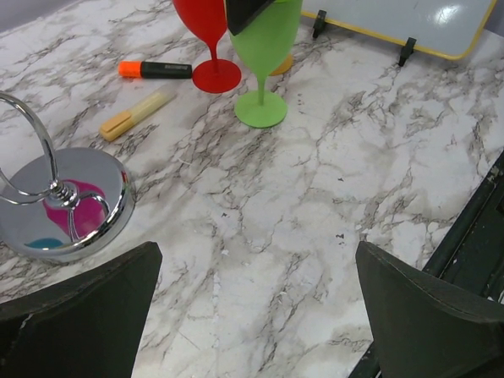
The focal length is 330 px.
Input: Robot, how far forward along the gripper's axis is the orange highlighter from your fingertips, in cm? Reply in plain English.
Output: The approach depth from the fingertips to the orange highlighter is about 38.8 centimetres.
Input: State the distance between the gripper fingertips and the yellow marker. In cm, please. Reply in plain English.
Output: The yellow marker lies roughly 37.7 centimetres from the fingertips.
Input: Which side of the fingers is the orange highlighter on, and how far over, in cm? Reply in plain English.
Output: Relative to the jaws, the side-to-side position of the orange highlighter is 16.5 centimetres left.
